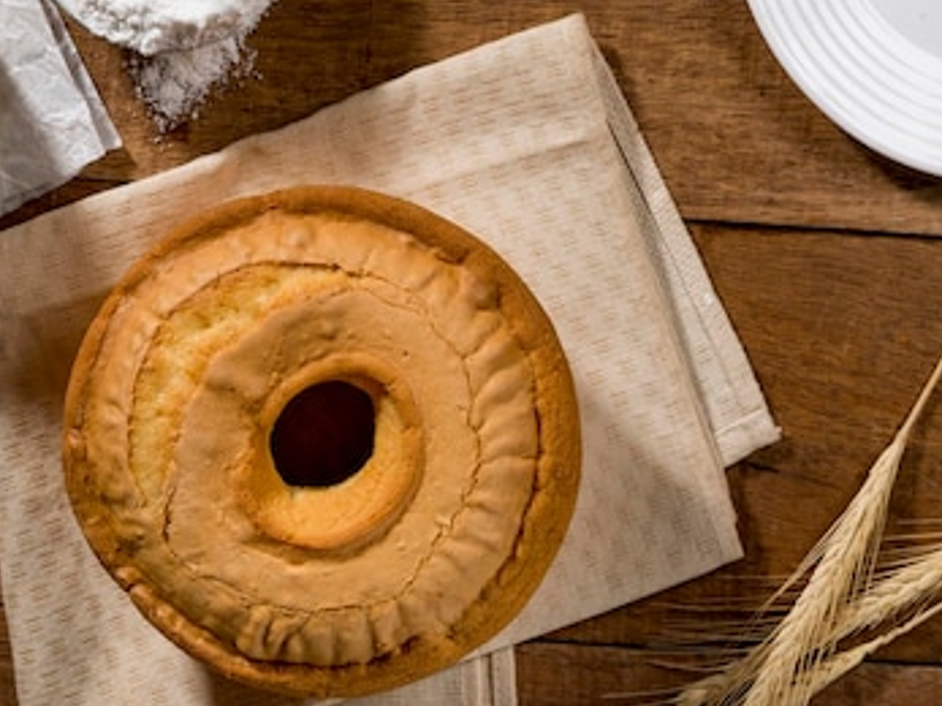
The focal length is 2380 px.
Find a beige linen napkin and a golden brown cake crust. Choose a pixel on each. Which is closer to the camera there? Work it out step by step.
Beige linen napkin: pixel (614, 335), depth ≈ 80.4 cm
Golden brown cake crust: pixel (367, 525), depth ≈ 71.7 cm
Compare the depths: 71.7 < 80.4
Closer: golden brown cake crust
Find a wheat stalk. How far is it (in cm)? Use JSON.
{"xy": [821, 642], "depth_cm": 81.2}
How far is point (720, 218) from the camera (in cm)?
82.3
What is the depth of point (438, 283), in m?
0.73
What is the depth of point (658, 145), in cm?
82.1
